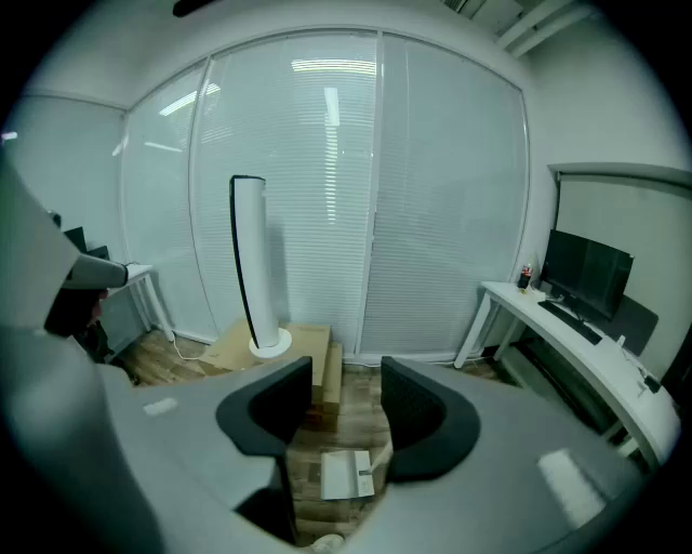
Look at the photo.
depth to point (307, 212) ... 84.2 cm
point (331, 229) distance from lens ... 87.6 cm
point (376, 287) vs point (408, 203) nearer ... Point (408, 203)
